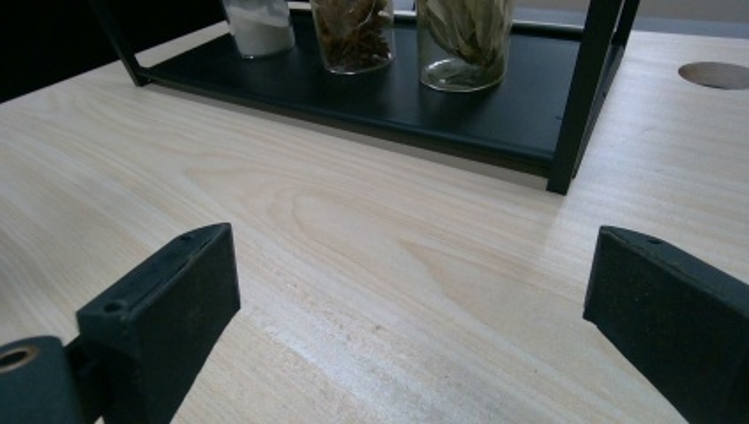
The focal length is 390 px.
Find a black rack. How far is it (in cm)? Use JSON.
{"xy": [516, 126], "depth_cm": 23.2}
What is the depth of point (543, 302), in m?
0.152
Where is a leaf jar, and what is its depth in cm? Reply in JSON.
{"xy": [463, 27], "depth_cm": 24.4}
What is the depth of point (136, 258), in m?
0.194
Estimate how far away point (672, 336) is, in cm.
7.1
